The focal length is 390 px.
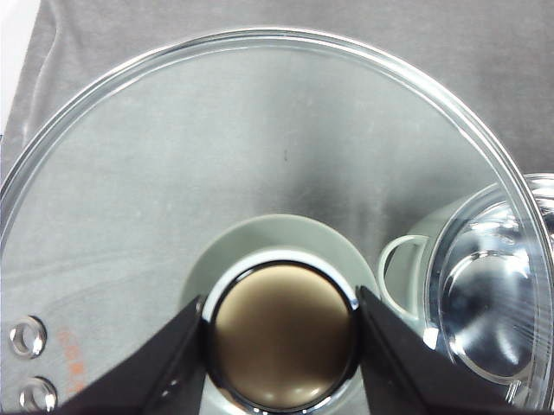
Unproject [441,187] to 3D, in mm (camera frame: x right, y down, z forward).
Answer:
(194, -25, 500)

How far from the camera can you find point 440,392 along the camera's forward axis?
0.235ft

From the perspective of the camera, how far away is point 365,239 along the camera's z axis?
47.7cm

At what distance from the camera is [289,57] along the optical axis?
551 millimetres

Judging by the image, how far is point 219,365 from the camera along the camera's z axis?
0.321ft

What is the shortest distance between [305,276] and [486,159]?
0.362 feet

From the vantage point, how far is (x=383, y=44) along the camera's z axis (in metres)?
0.56

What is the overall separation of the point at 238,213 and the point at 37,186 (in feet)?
0.81

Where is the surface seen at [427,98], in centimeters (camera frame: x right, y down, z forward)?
(6.2, -4.9, 17.7)

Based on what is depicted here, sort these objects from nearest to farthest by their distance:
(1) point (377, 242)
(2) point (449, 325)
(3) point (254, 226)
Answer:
(3) point (254, 226), (2) point (449, 325), (1) point (377, 242)

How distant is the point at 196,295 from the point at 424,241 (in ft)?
0.89

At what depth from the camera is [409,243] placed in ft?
1.17

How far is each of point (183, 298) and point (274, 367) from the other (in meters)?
0.04

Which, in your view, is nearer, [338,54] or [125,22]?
[338,54]

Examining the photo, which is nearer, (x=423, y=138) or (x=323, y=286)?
(x=323, y=286)

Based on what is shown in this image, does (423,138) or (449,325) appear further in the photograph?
(423,138)

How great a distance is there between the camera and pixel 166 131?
51.1cm

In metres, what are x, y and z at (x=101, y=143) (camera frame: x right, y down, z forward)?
(-0.237, -0.081, 0.503)

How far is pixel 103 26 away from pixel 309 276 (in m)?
0.59

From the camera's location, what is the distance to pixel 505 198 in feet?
0.56

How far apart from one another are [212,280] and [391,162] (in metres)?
0.43

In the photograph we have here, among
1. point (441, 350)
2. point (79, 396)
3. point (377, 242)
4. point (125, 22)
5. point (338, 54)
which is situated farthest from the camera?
point (125, 22)

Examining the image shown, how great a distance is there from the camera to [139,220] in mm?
475
